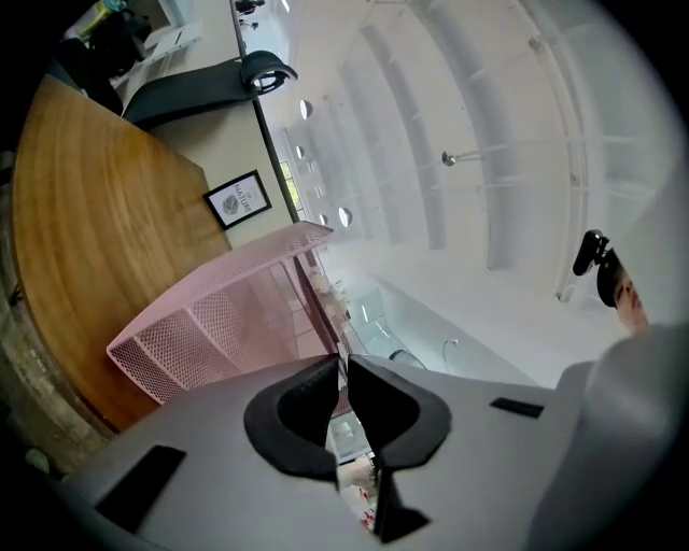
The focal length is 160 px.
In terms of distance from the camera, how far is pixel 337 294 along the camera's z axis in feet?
1.940

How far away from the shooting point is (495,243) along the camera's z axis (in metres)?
1.772

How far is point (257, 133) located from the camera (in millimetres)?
455

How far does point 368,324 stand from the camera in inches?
172.82

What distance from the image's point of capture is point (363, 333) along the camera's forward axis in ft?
13.971
